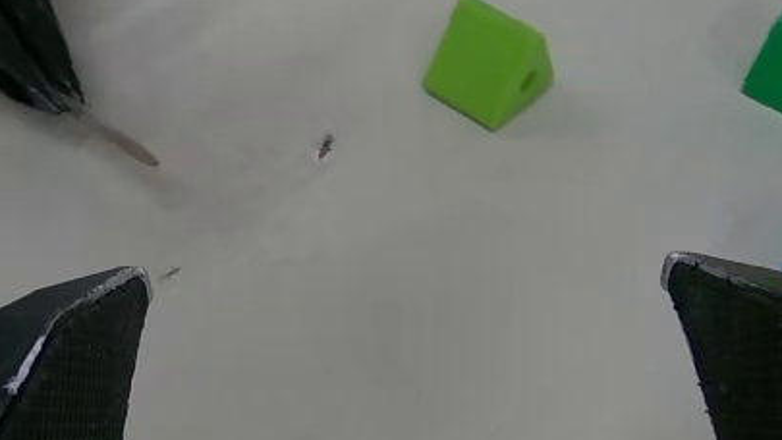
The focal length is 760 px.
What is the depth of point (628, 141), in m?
0.223
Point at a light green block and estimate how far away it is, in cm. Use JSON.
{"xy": [489, 62], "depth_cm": 22.4}
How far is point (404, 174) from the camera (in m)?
0.220
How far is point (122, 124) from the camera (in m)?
0.238
